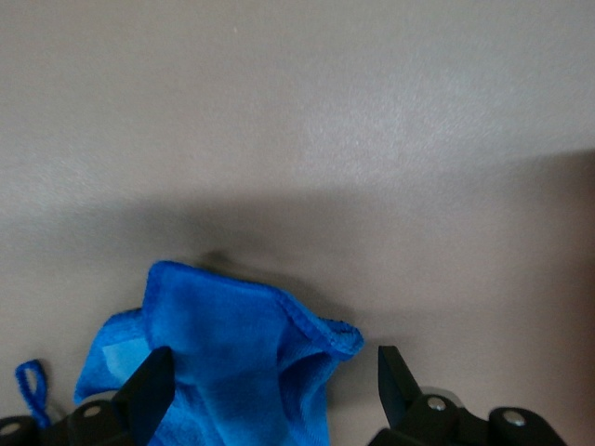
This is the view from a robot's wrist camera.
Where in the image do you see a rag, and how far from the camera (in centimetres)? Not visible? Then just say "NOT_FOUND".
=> (227, 367), 14 cm
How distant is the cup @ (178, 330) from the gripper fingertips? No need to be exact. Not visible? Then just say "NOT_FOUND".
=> NOT_FOUND
